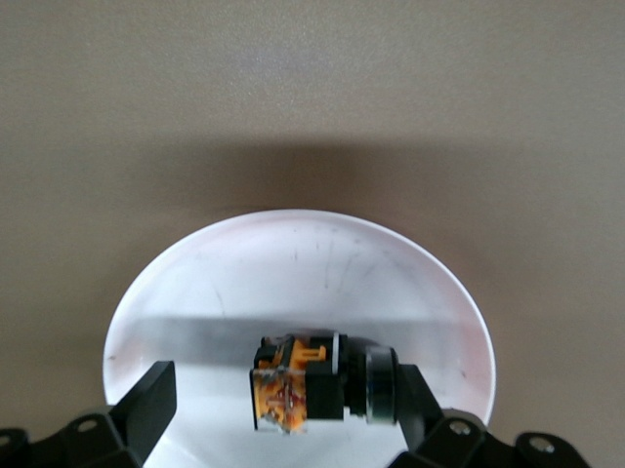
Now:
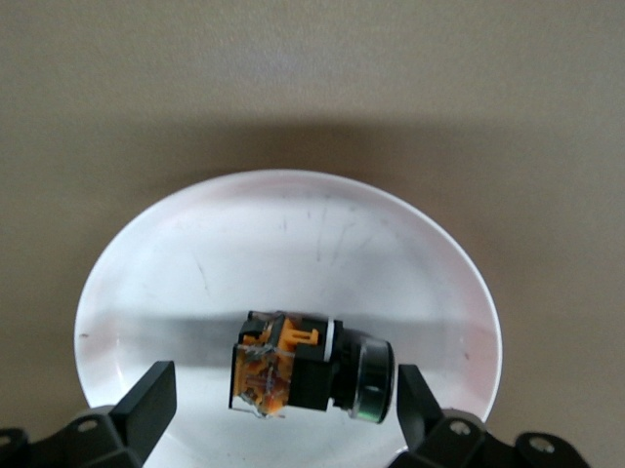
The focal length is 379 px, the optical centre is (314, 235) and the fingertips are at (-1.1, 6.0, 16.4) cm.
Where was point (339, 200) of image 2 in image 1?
[345, 233]
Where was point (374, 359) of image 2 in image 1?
[379, 365]
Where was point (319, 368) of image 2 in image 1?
[329, 381]
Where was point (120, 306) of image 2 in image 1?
[145, 331]
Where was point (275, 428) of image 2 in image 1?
[294, 442]
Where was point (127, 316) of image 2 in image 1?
[150, 340]
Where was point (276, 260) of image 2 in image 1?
[287, 288]
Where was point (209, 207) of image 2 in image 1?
[227, 240]
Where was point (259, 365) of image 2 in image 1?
[275, 386]
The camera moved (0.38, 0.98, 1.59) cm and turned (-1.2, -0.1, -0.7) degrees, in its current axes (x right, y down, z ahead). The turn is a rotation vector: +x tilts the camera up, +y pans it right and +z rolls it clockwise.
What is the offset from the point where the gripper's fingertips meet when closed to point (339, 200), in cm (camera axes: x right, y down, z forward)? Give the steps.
In image 1: (345, 233)
Lens distortion: small
Corrected for the turn = (345, 233) rotated by (1.2, 0.1, 0.7) degrees = (346, 225)
Shift in y = 225 - 200 = 25 px
Pixels from centre = 225 - 235 = -10 px
Depth = (focal length * move down - pixels from centre * move ahead) / shift = (379 * 0.98 - (-10) * 1.59) / 25 = (371.42 - (-15.9)) / 25 = 387.32 / 25 = 15.5 cm
Right of the camera = (x - centre x) * depth / focal length = (339 - 314) * 15.5 / 379 = 1.0 cm
Down from the camera = (y - centre y) * depth / focal length = (200 - 235) * 15.5 / 379 = -1.4 cm
From the fingertips = (right, down, depth) - fingertips = (1.0, -1.4, 15.5) - (-1.1, 6.0, 16.4) = (2.1, -7.4, -0.9) cm
Between the fingers? no
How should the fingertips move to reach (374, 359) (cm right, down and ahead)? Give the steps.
In image 1: (379, 365)
Lens distortion: small
Corrected for the turn = (379, 365) rotated by (1.2, 0.1, 0.7) degrees = (378, 357)
Shift in x = 378 - 374 = 4 px, too small to triangulate
Depth ≈ 15.1 cm
Right of the camera = (x - centre x) * depth / focal length = (374 - 314) * 15.1 / 379 = 2.4 cm
Down from the camera = (y - centre y) * depth / focal length = (359 - 235) * 15.1 / 379 = 4.9 cm
From the fingertips = (right, down, depth) - fingertips = (2.4, 4.9, 15.1) - (-1.1, 6.0, 16.4) = (3.5, -1.1, -1.3) cm
Between the fingers? maybe
